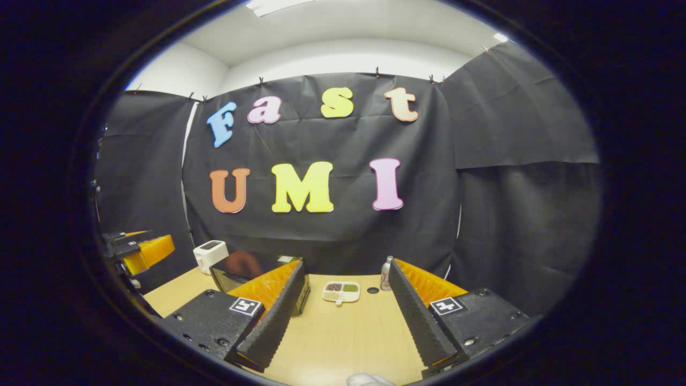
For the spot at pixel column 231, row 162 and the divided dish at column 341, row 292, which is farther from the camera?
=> The spot at pixel column 231, row 162.
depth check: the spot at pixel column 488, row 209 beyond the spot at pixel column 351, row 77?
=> nope
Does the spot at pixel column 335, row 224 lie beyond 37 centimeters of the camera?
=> yep
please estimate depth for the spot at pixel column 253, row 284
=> 9.6 centimeters or so.
